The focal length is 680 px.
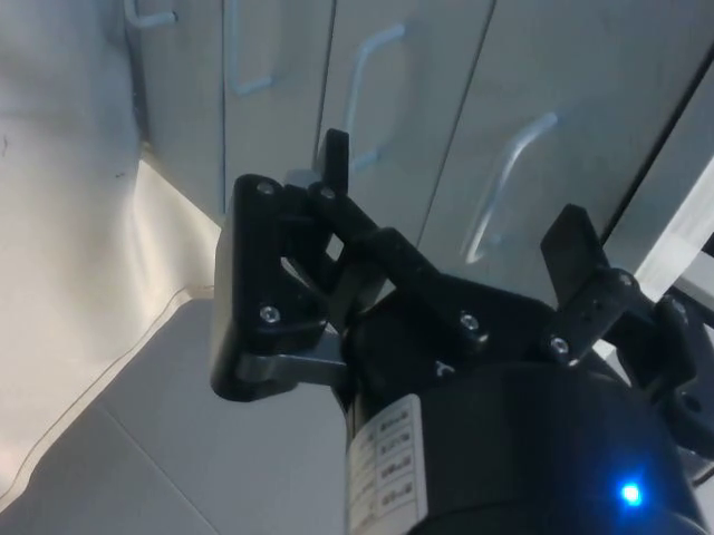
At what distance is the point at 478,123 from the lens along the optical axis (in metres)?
0.280

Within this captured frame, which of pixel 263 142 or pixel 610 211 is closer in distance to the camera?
pixel 610 211

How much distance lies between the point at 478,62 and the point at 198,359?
1.168 metres

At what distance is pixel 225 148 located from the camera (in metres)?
0.426

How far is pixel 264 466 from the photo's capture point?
1.256 meters

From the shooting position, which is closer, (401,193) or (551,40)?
(551,40)

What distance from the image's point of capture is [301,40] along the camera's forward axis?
32.9 centimetres

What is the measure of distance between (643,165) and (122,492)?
1.255 metres

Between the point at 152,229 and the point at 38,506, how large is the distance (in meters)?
0.984

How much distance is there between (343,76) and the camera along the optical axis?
0.322 meters

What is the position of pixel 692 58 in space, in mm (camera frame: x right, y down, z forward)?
(103, -69, 213)

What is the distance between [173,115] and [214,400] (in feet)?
3.097

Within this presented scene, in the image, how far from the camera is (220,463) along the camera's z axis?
1.271 meters

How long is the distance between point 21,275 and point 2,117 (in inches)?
5.18

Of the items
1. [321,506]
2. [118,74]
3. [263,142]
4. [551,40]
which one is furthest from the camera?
[321,506]

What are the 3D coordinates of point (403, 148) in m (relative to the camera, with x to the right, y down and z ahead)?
(0.021, -0.061, 0.317)

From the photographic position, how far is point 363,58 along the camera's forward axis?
11.78 inches

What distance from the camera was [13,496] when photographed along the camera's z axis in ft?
2.115

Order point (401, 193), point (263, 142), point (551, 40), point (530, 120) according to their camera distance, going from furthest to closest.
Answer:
1. point (263, 142)
2. point (401, 193)
3. point (530, 120)
4. point (551, 40)

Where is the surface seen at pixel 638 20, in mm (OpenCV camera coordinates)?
(89, -83, 218)

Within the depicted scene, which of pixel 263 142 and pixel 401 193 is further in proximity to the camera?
pixel 263 142

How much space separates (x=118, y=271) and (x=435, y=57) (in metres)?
0.368

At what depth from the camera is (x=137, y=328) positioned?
63.1 cm
